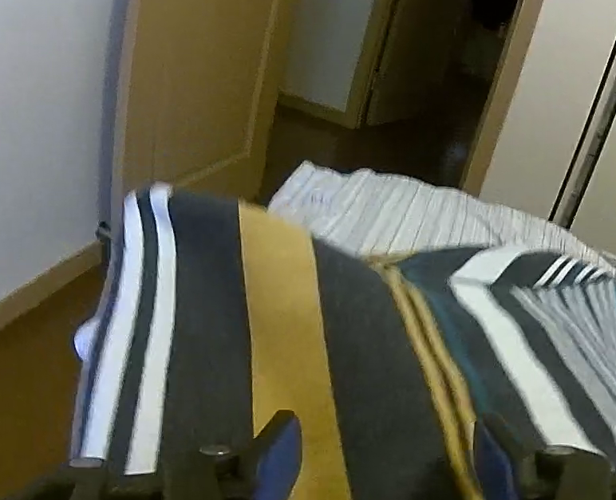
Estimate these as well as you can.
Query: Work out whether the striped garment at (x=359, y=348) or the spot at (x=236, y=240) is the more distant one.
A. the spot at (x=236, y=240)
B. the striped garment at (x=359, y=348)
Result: A
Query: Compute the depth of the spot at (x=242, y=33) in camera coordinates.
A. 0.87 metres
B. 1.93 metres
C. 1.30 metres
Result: B
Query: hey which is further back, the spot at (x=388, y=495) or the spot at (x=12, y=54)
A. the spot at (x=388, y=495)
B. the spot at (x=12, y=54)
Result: B
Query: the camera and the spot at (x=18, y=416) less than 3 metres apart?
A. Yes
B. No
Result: A
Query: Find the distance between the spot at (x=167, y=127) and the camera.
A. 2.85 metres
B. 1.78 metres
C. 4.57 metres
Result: B
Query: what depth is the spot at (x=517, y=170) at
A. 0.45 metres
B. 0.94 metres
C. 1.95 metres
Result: C
